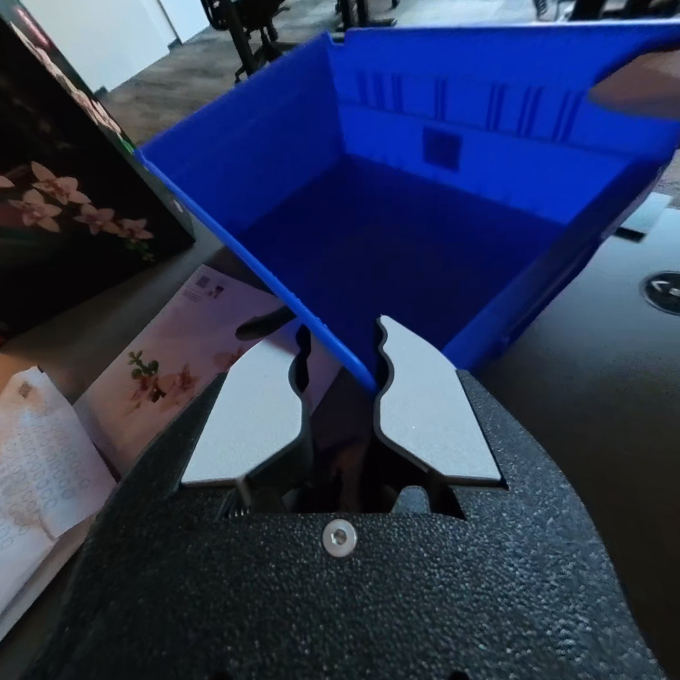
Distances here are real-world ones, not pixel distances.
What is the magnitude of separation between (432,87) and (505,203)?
105mm

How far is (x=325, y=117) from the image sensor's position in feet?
0.985

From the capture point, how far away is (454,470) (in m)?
0.064

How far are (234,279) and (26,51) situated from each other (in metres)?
0.188

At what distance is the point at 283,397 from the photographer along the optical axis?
8.4 cm

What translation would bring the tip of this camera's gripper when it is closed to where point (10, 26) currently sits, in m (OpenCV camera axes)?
(-0.204, -0.185, 0.032)

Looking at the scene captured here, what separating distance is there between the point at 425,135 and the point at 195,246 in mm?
261

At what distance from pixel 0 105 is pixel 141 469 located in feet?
0.979

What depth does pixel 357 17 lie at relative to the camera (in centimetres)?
230.1

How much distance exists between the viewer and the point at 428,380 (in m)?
0.089

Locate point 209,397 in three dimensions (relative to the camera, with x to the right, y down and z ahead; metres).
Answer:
(-0.039, 0.017, 0.085)

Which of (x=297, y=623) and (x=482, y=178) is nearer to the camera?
(x=297, y=623)

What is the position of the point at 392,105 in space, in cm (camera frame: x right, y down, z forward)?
(4.7, -20.9, 25.5)

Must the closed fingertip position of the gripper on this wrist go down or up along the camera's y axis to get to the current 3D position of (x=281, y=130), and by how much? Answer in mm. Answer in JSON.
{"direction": "up", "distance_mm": 198}

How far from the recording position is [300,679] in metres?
0.036

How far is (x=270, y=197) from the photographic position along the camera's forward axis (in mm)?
310

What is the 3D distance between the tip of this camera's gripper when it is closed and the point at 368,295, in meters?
0.090

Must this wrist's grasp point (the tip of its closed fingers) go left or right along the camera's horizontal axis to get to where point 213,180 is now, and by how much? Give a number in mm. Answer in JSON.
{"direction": "left", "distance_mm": 120}

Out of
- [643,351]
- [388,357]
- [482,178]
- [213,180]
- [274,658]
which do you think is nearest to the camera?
[274,658]

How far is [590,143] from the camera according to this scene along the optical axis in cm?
17.0

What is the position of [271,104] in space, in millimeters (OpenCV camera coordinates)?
(-64, -219, 266)

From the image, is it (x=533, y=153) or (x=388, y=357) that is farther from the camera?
(x=533, y=153)

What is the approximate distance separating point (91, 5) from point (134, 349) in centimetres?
482.8

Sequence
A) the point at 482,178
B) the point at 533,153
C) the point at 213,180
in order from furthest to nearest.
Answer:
1. the point at 213,180
2. the point at 482,178
3. the point at 533,153

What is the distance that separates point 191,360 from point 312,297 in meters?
0.116

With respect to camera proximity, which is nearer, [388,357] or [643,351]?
[388,357]

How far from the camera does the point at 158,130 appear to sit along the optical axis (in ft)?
7.664
